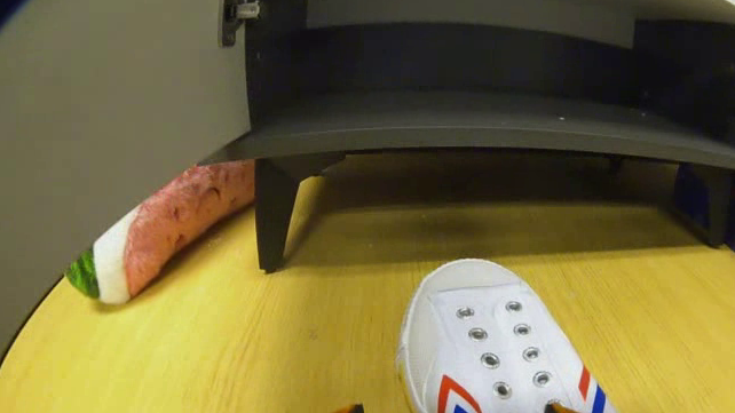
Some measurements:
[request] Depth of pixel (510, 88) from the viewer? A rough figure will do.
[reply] Looks like 0.44 meters.
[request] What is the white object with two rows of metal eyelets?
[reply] It is a shoe without laces.
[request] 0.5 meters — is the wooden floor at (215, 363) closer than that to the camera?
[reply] Yes
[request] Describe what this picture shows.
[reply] A white shoe with red and blue markings lies on a yellowish wooden surface in front of an open dark cabinet on legs, with a red, white and green object on the left.
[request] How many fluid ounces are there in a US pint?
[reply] There are 16 fluid ounces in a US pint.
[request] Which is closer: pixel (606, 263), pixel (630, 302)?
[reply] Pixel (630, 302).
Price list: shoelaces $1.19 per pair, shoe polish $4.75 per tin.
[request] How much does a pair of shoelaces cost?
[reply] A pair of shoelaces costs $1.19.
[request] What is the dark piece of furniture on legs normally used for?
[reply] Storing things.
